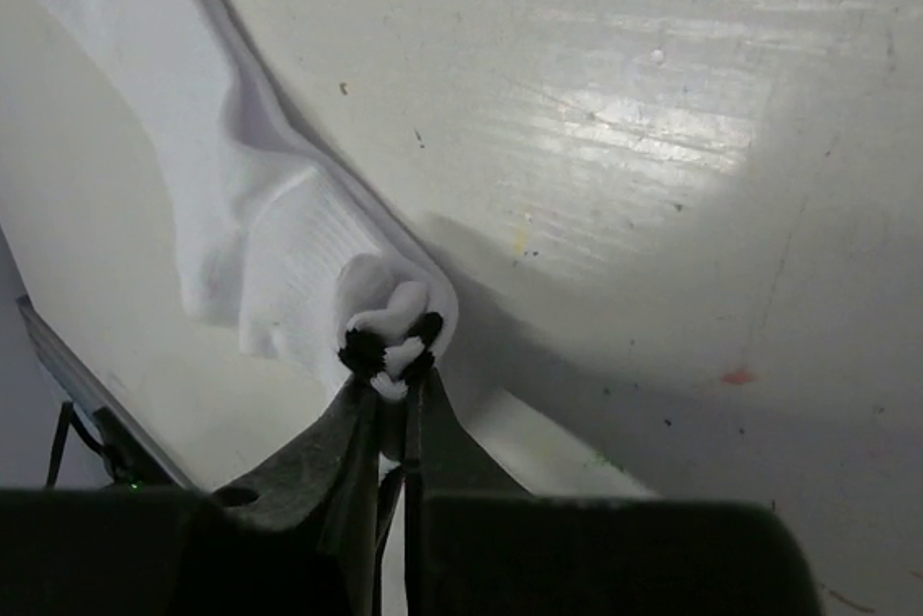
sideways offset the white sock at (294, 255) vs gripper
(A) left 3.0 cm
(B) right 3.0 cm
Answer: (A)
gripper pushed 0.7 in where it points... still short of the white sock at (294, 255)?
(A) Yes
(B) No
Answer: (A)
